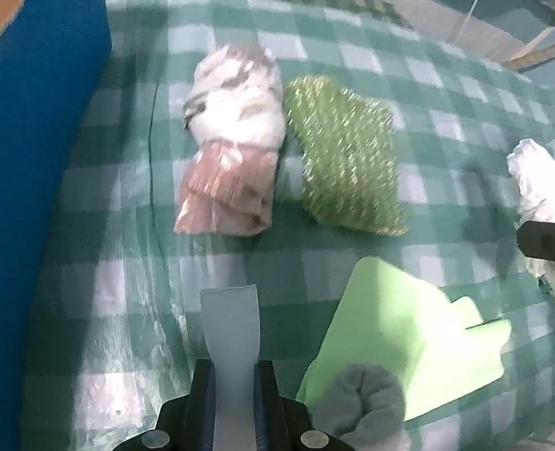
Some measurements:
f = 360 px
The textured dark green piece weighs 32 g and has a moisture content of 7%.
**Pick the farther one: the spot near (10, 174) or the checked tablecloth near (127, 292).**
The checked tablecloth

**What distance separates the rolled pink-and-white cloth near (238, 140) from the camera?**
Approx. 0.175 meters

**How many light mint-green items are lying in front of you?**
Just one

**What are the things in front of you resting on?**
They are resting on a green and white checked cloth.

**Compute the depth of the spot at pixel (369, 242) in camera coordinates.**
Approx. 0.222 meters

**Which has the larger distance to the camera, the light green foam sheet near (401, 340) or the spot near (367, 403)?**
The light green foam sheet

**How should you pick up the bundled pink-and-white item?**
Pinch it gently around its middle and lift it straight up so that it doesn't come undone.

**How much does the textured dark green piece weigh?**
32 g

